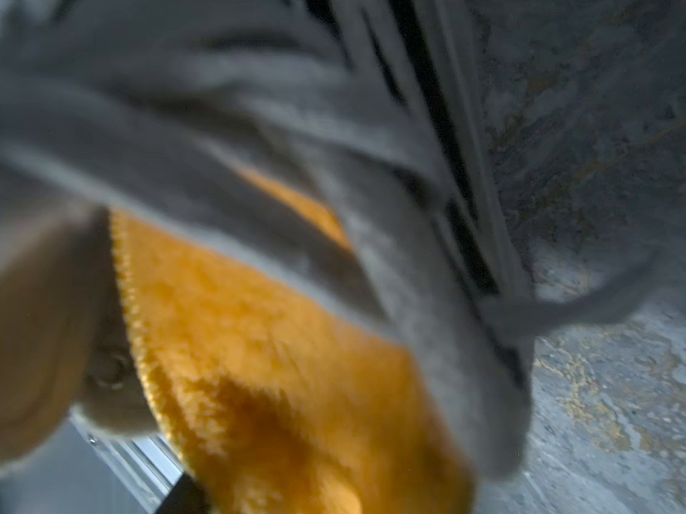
Operator: distance camera point (655,502)
In cm, please.
Robot: 15.4
Operator: How far apart, point to point, are point (655,502) and point (656,381) (cm)?
Robot: 4.5
Operator: Figure out whether point (188,450) or point (656,381) is nearer the camera.
Robot: point (188,450)
Operator: please estimate depth for point (680,40)
In cm, please.
Robot: 12.7
Operator: Estimate the real-world distance between point (680,40) and point (120,464). In cm, please.
Robot: 42.2
